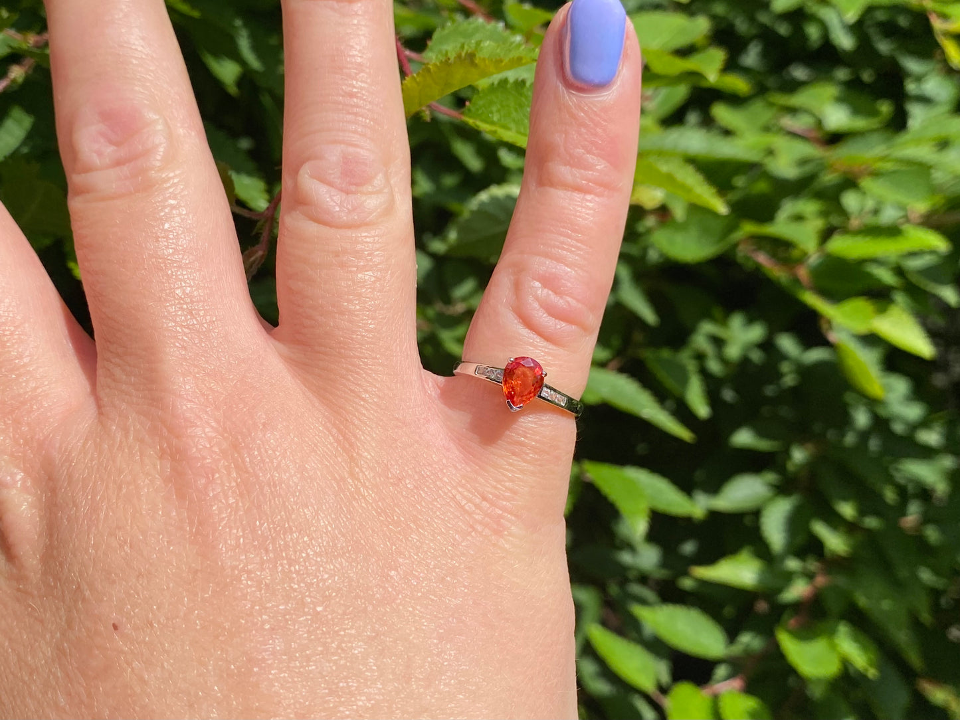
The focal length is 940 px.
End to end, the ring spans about 2 cm.
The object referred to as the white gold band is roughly 2 cm long.
